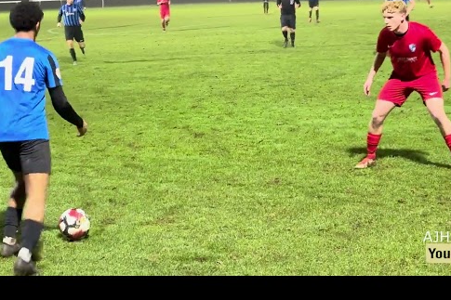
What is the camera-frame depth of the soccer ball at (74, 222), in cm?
551.6
